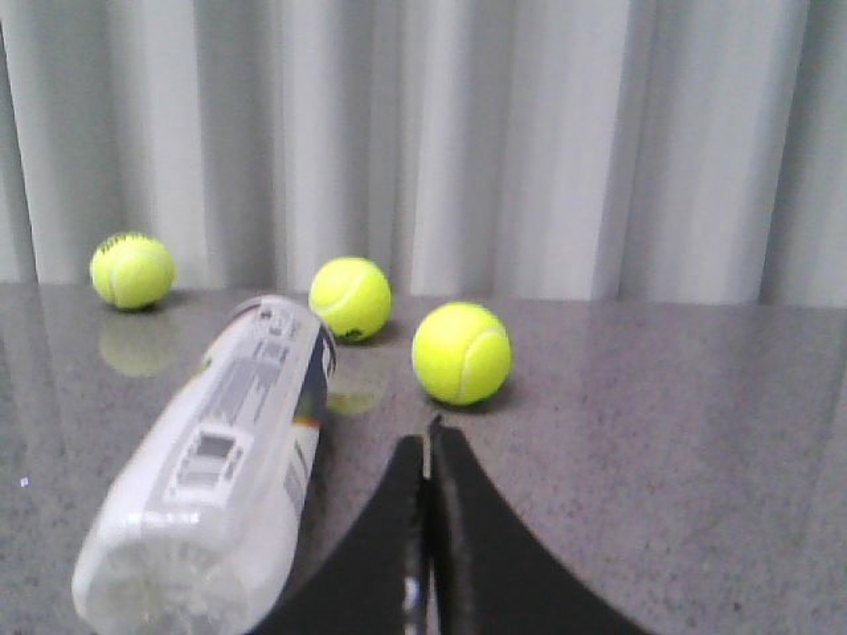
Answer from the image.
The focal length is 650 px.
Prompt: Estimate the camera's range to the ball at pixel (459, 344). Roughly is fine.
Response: That's 41cm.

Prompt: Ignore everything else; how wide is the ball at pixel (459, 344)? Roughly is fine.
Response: Approximately 7cm.

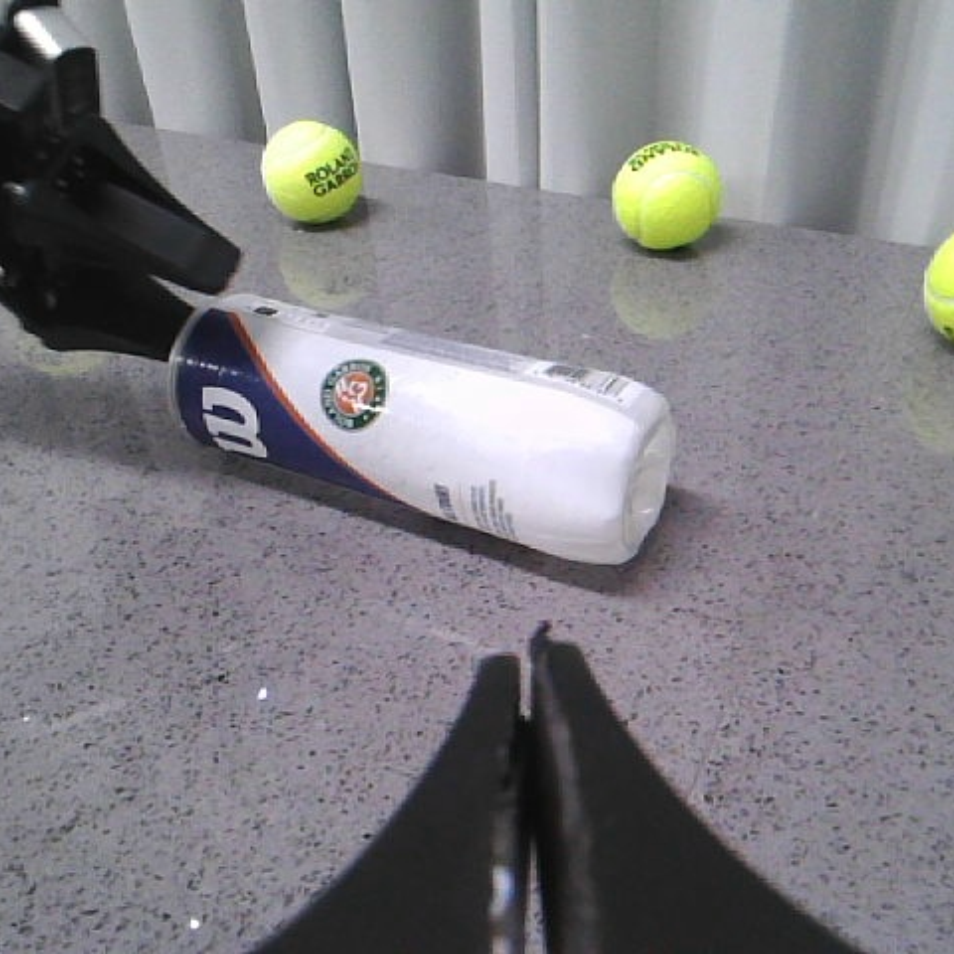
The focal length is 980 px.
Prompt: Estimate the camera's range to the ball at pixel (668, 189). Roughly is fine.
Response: That's 60cm.

